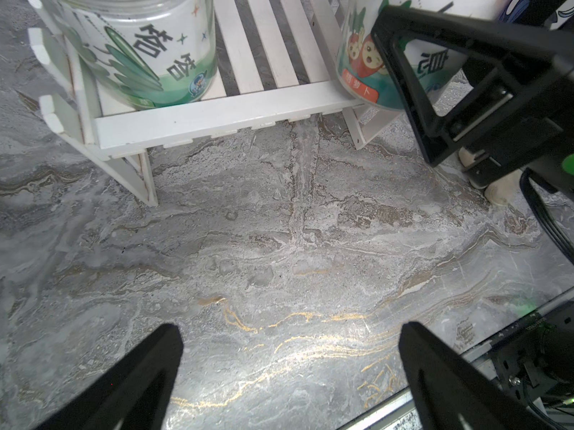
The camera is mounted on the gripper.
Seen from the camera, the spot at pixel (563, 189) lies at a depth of 112 mm.
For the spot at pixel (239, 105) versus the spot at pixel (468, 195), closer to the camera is the spot at pixel (239, 105).
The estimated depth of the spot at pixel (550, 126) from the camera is 103 mm.
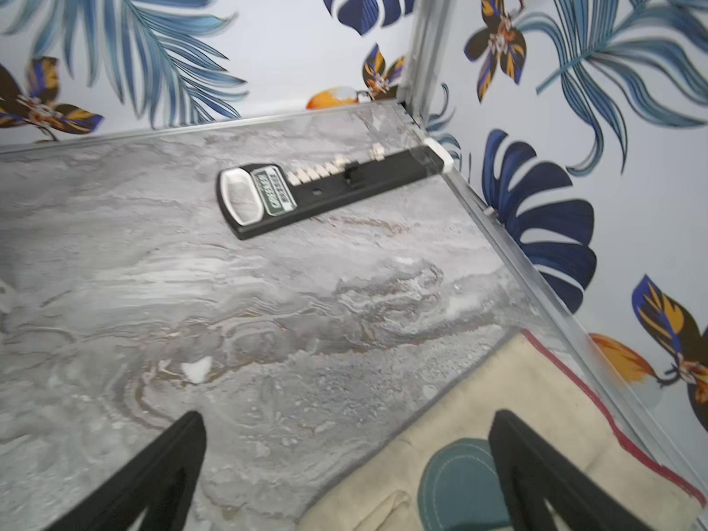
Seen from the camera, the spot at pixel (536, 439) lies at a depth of 79 mm.
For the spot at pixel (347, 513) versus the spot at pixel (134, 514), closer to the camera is the spot at pixel (134, 514).
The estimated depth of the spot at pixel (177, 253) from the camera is 288 mm.
